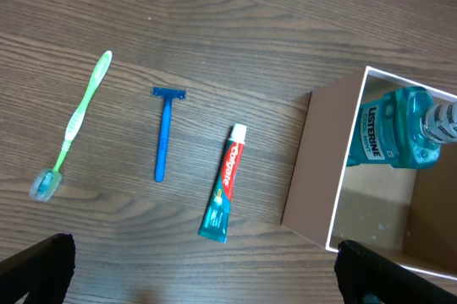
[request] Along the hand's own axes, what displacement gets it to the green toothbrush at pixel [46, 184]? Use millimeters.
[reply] Shift 172 millimeters left, 90 millimeters down and 181 millimeters forward.
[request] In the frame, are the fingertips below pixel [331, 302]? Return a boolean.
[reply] False.
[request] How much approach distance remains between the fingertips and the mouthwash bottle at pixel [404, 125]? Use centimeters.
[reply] Around 15.6 centimeters forward.
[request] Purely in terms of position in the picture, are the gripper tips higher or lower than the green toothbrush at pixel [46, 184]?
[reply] The gripper tips are lower in the picture.
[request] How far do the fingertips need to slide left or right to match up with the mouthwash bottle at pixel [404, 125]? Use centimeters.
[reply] About 17.8 centimeters right.
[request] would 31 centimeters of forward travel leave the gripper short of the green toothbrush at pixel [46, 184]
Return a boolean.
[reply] False
